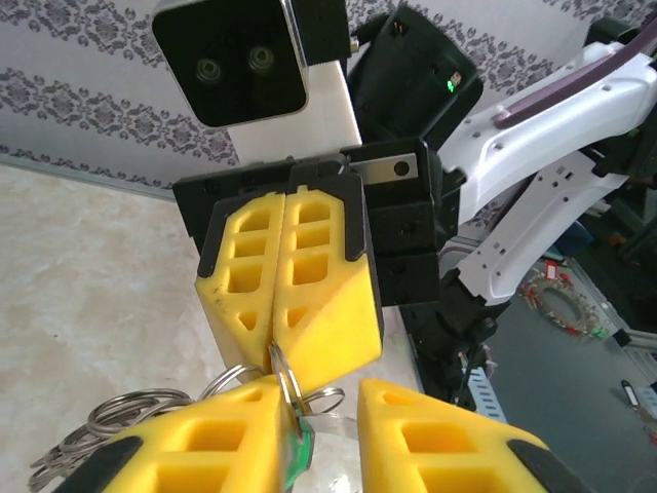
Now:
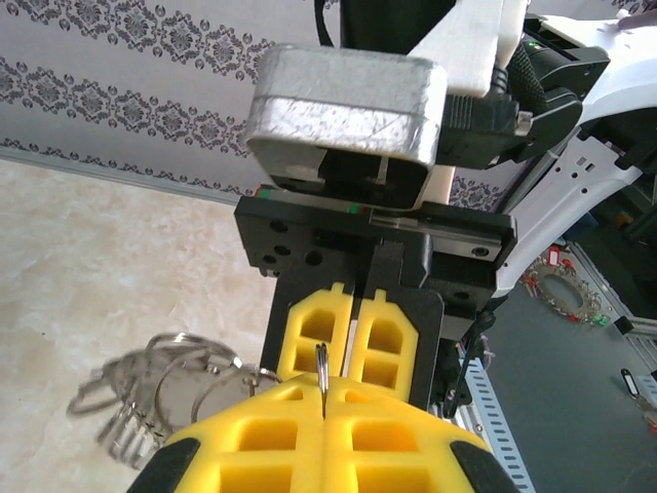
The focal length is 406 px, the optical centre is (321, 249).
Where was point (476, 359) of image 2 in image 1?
[479, 369]
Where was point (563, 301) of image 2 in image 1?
[562, 314]
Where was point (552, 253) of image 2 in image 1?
[550, 267]
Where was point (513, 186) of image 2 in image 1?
[510, 202]
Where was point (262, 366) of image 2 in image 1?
moved
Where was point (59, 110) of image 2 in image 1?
[72, 122]
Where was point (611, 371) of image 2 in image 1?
[611, 382]
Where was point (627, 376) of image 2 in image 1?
[627, 387]
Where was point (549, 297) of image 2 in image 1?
[548, 309]
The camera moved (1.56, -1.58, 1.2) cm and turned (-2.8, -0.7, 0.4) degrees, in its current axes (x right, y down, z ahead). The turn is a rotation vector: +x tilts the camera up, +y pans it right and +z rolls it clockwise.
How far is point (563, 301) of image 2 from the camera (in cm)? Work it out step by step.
In image 1: (562, 314)
Lens distortion: small
Without the rotation = (562, 314) rotated by (2.8, 0.7, -0.4) degrees = (568, 292)
Shift in y = 292 - 301 = -9 px, too small to triangulate
Depth ≈ 78.9 cm
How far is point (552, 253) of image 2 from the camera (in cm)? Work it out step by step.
In image 1: (550, 267)
Lens distortion: small
Without the rotation = (550, 267) rotated by (2.8, 0.7, -0.4) degrees = (556, 246)
Shift in y = 246 - 253 = -7 px, too small to triangulate
Depth ≈ 89.6 cm
